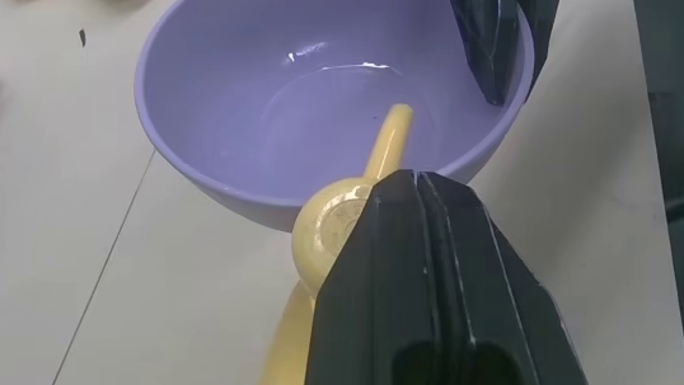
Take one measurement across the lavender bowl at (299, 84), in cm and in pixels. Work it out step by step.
True size ≈ 12.9 cm
Edge pixels: (142, 127), (526, 23)
Size in the image = √((526 - 142)² + (127 - 23)²) = 398 px
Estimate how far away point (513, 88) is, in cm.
16.3
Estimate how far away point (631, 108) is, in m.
0.359
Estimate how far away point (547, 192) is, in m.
0.333
